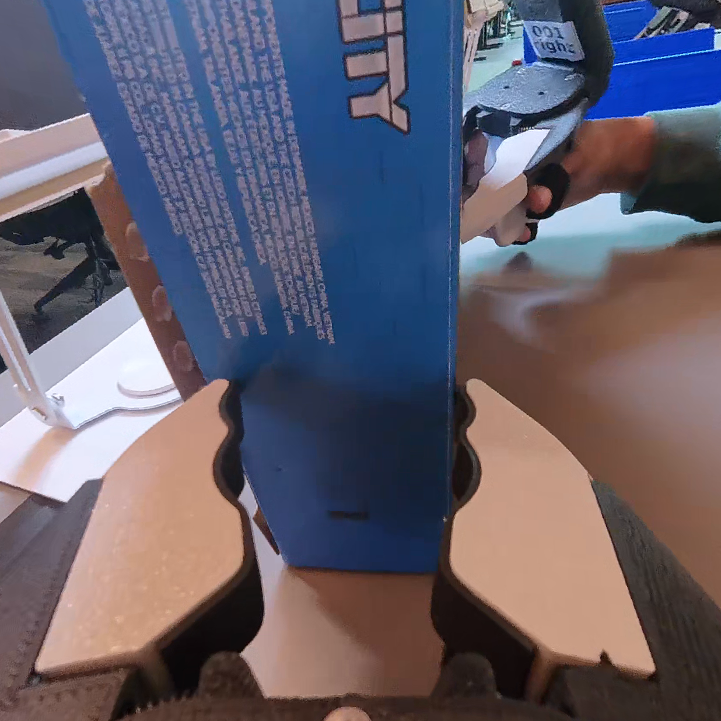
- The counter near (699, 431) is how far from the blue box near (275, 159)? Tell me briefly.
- About 24.2 centimetres apart.
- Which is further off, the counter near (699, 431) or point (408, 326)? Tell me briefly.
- I think the counter near (699, 431).
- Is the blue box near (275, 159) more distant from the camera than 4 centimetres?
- Yes.
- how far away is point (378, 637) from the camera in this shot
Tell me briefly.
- It's 17.2 centimetres away.
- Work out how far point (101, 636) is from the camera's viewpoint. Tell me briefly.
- Close to 5.8 centimetres.
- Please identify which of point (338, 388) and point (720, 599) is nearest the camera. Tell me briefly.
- Going with point (338, 388).
